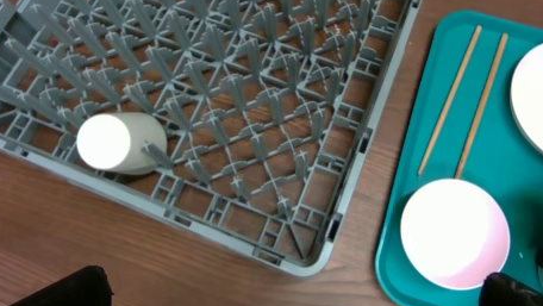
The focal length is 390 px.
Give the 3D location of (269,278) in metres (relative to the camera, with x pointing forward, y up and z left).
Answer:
(0.459, -0.148, 0.002)

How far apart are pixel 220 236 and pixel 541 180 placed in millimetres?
403

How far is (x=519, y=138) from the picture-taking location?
0.483m

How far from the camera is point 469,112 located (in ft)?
1.634

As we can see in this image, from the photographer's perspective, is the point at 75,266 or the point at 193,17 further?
the point at 193,17

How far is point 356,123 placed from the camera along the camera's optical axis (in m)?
0.486

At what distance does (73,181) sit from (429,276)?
15.35 inches

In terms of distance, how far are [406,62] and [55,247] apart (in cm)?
51.4

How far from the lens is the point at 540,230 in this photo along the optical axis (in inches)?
17.68

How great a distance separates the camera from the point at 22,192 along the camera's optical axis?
509mm

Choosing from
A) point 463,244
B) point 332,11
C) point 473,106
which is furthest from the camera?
point 332,11

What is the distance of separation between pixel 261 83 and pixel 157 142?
6.02 inches

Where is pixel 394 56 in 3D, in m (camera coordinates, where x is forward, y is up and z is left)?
(0.420, 0.107, -0.137)

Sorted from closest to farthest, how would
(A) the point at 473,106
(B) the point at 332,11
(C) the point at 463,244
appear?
1. (C) the point at 463,244
2. (A) the point at 473,106
3. (B) the point at 332,11

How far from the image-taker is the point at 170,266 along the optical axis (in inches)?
18.53

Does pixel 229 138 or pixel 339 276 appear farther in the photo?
pixel 229 138

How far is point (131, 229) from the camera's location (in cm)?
48.6

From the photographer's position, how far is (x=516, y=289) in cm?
7.9

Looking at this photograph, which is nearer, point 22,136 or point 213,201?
point 213,201

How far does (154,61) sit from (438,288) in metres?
0.432

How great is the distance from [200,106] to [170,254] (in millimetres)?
188

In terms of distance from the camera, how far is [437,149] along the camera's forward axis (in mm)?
487

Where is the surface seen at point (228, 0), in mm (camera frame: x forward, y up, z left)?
(498, 195, 55)
